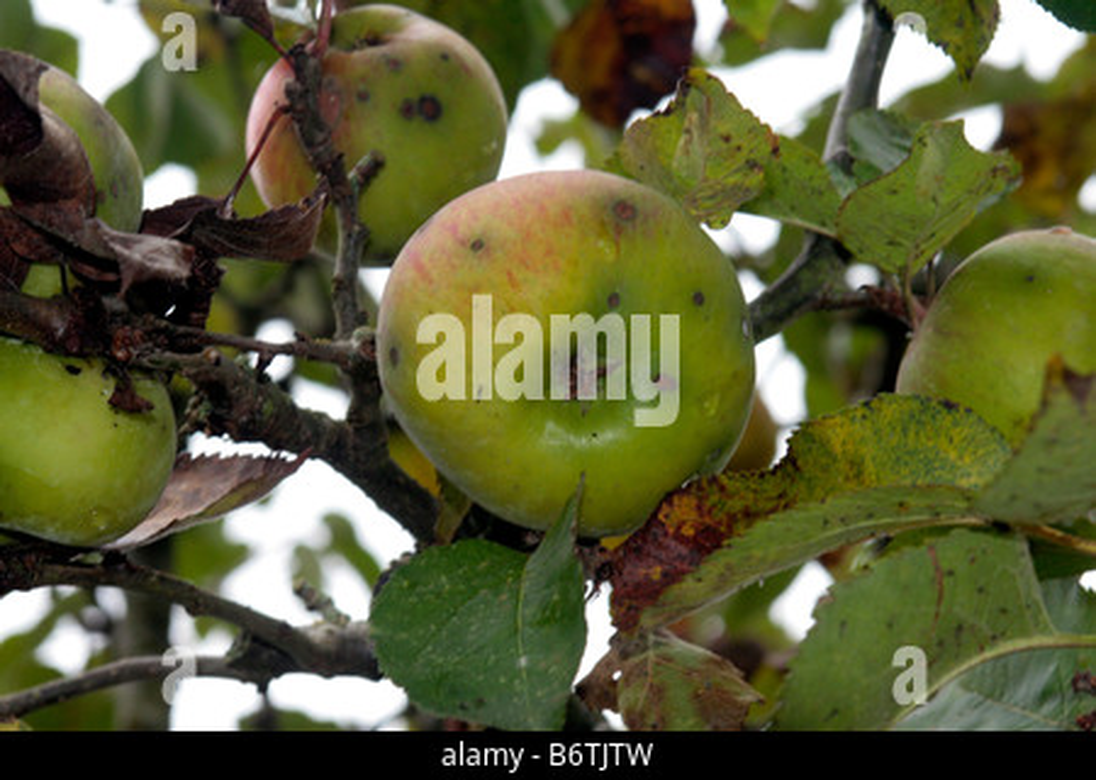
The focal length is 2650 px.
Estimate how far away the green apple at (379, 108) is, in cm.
59.6
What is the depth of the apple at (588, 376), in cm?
50.9
